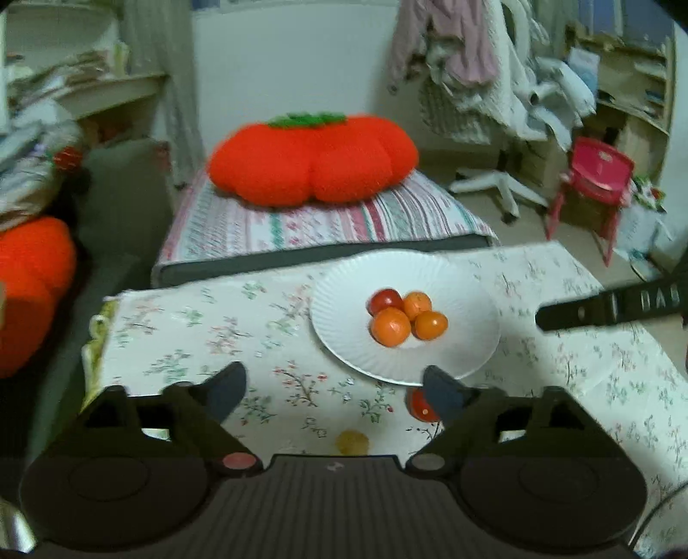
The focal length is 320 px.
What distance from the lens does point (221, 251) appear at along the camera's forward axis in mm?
426

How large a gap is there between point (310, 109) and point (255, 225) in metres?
1.586

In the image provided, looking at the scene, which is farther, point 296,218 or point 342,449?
point 296,218

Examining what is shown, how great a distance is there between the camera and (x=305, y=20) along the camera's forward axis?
4.271 feet

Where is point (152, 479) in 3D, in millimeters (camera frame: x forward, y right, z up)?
(47, -36, -36)

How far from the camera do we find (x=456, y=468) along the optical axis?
57 millimetres

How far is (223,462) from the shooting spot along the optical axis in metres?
0.059

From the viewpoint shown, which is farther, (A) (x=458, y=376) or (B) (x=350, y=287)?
(B) (x=350, y=287)

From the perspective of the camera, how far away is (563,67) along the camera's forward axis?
762 millimetres

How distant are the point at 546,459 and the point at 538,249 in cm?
59.6

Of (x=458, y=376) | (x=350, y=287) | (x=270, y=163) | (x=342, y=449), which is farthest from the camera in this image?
(x=270, y=163)

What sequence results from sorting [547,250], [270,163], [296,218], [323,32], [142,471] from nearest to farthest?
[142,471]
[270,163]
[296,218]
[547,250]
[323,32]

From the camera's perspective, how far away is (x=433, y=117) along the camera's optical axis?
45.87 inches

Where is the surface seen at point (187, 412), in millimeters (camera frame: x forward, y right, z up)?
(80, -42, -34)

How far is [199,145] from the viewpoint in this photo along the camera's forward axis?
1646mm

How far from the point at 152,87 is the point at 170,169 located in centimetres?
51.9

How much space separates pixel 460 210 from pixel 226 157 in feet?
1.301

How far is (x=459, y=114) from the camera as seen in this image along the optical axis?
1.051 meters

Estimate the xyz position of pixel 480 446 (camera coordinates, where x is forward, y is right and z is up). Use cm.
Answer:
(6.3, 3.4, -3.5)

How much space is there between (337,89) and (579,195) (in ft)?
4.956

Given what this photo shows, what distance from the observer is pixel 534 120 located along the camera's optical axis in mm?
980

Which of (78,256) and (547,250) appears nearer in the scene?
(78,256)

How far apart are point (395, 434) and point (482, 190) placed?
1650mm
